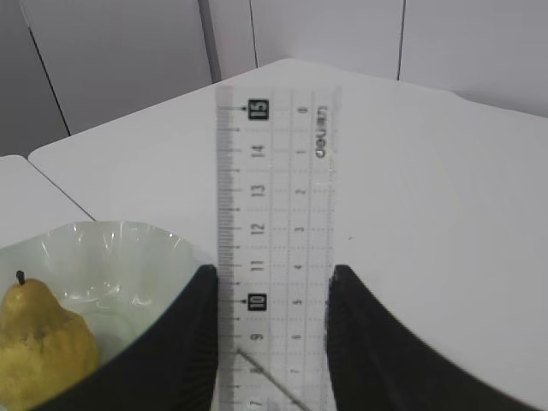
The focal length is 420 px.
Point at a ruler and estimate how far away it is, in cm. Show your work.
Pixel: (276, 133)
Opposite edges: (218, 248), (331, 248)
Span in pixels = 331 − 218 = 113 px
Real span ≈ 3.1 cm
Distance = focal length × real span ÷ span in pixels = 420 × 3.1 ÷ 113 = 11.5 cm
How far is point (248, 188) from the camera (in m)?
0.108
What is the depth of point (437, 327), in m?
0.337
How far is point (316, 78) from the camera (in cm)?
85.6
